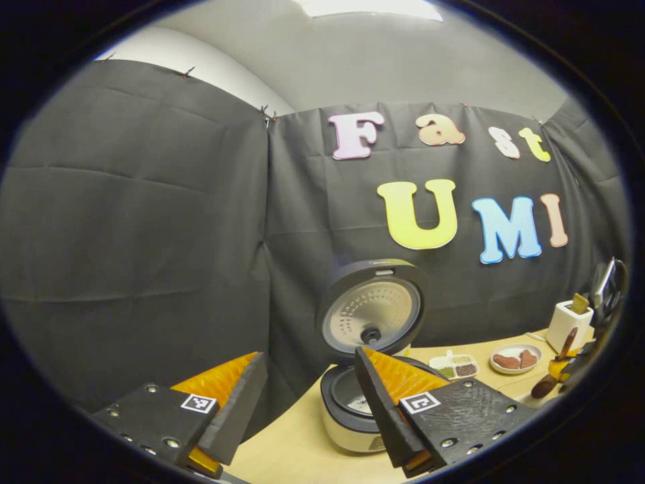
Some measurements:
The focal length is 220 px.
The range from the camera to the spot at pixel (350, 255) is 35 inches.
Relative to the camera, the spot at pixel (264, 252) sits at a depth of 39 inches.
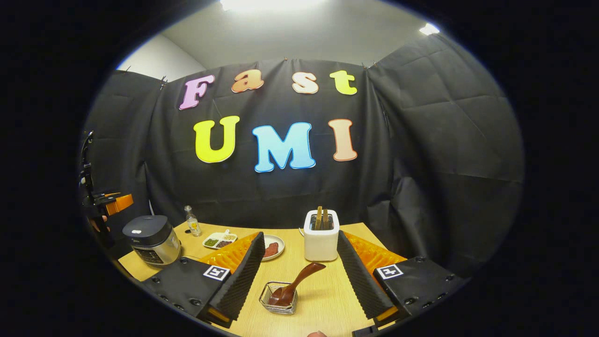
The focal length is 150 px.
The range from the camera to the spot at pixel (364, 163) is 35 inches.
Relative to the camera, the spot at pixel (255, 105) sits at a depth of 34 inches.
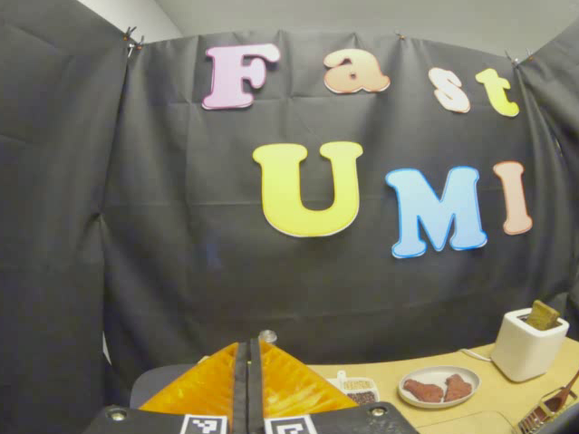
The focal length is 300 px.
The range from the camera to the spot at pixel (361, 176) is 34 inches.
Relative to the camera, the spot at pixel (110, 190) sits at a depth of 35 inches.
